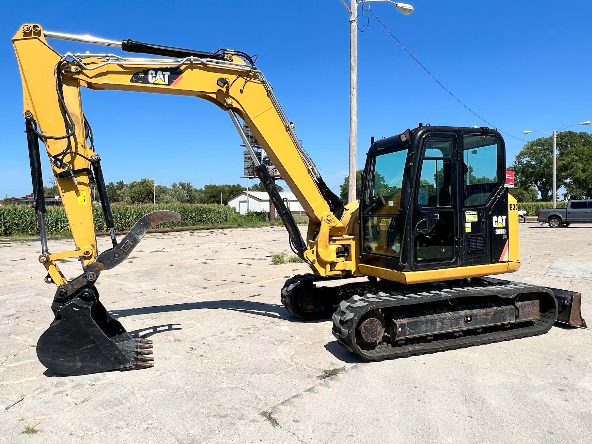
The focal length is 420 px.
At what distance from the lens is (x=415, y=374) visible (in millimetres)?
4754

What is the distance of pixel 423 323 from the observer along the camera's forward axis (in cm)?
545

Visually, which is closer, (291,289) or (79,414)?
(79,414)

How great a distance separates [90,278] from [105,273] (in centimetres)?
788

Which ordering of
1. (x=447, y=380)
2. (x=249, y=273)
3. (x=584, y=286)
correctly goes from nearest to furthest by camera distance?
(x=447, y=380)
(x=584, y=286)
(x=249, y=273)

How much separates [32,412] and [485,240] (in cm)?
560

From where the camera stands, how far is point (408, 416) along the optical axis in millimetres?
3830

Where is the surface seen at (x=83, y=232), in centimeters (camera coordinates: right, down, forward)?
(-250, 12, 498)

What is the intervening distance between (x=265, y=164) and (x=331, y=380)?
3.39m

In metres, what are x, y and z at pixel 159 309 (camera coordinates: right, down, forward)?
(-2.51, 1.60, 7.80)

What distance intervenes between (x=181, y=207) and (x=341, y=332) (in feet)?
114

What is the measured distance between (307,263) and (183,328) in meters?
2.16

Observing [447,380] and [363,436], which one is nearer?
[363,436]

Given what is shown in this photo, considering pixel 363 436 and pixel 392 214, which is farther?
pixel 392 214

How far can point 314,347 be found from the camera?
18.7 ft

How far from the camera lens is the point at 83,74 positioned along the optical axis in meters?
5.17

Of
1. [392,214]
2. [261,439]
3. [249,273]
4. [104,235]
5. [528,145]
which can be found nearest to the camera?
[261,439]

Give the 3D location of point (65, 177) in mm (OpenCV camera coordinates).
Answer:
(-2693, -518, 4945)

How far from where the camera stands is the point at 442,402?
13.4ft

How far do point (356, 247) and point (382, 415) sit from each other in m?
2.95

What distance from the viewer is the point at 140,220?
5.25 metres

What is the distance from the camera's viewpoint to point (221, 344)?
581cm

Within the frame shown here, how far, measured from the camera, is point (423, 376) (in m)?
4.69
